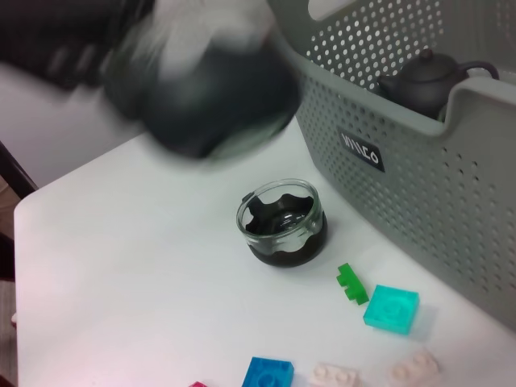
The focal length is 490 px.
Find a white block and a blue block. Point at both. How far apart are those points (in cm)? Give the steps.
White block: pixel (334, 374), depth ~ 34.4 cm
Blue block: pixel (391, 310), depth ~ 35.8 cm
Difference in the image plane ~ 6.0 cm
Depth difference = 35.8 - 34.4 = 1.4 cm
Total distance = sqrt(difference in the image plane**2 + depth difference**2) = sqrt(6.0**2 + 1.4**2) = 6.2 cm
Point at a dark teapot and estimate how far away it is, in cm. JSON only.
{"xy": [422, 88], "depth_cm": 48.7}
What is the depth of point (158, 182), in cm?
61.5
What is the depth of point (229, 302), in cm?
43.0
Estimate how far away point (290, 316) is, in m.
0.396
